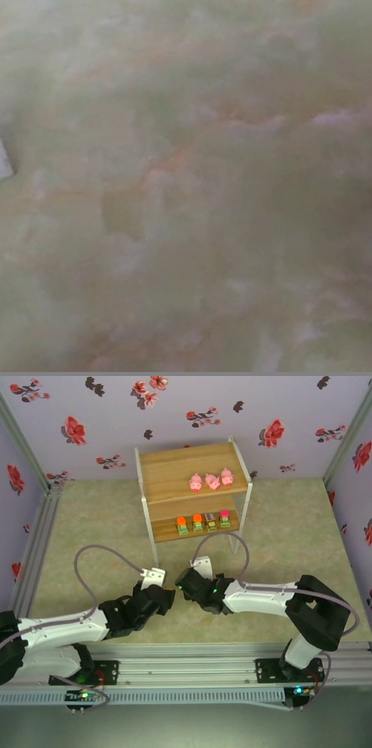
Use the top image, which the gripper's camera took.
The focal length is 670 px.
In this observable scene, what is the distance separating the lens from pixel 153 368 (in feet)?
0.635

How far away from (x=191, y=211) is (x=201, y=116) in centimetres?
3.9

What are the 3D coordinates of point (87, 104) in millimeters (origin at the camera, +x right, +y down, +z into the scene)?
(-36, -29, 241)

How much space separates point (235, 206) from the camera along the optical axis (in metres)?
0.222

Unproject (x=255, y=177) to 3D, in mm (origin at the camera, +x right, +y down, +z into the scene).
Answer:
(24, -3, 229)

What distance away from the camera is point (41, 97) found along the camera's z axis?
242mm

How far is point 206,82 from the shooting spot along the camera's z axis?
248mm

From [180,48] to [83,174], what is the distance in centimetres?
6.5

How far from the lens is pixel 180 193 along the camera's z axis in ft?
0.735

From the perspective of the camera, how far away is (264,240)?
0.711 feet

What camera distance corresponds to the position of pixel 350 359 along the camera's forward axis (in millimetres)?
198

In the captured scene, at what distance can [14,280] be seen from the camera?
205 mm

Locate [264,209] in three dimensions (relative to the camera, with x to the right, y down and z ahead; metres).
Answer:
(0.026, 0.008, 0.222)

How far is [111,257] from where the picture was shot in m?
0.211
